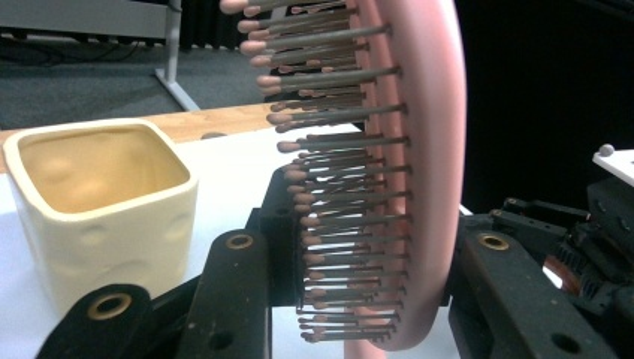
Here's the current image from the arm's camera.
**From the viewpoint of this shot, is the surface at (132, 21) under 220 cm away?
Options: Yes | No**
Yes

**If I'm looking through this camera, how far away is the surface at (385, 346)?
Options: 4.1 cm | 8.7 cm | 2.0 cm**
8.7 cm

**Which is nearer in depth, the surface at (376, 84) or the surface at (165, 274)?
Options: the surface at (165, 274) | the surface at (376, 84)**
the surface at (376, 84)

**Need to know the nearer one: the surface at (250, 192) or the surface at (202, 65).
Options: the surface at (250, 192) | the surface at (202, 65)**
the surface at (250, 192)

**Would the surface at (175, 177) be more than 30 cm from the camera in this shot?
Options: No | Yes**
No

